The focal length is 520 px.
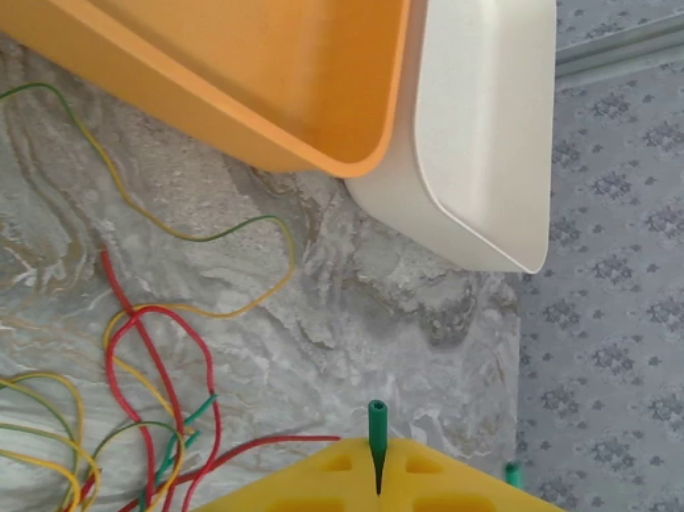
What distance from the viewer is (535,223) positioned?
51.2cm

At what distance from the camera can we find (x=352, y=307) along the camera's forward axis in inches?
15.26

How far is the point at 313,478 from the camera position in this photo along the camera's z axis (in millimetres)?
75

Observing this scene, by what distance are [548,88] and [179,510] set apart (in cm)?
51.7

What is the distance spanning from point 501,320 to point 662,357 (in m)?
0.202

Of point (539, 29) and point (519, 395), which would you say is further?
point (519, 395)

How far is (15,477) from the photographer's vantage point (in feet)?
0.700

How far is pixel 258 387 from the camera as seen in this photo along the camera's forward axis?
315 millimetres

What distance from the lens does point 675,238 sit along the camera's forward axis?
0.612 m

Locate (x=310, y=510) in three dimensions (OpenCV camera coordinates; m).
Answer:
(-0.004, 0.036, 0.071)

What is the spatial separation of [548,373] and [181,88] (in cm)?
61.6

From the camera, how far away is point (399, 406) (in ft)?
1.401

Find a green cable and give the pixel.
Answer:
(377, 415)

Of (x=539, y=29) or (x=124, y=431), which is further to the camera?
(x=539, y=29)

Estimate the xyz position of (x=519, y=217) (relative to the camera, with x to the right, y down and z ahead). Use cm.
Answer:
(18.3, -3.9, 52.4)

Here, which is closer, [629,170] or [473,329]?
[473,329]

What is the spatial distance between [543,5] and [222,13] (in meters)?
0.422

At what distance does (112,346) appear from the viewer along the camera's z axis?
24.4 centimetres
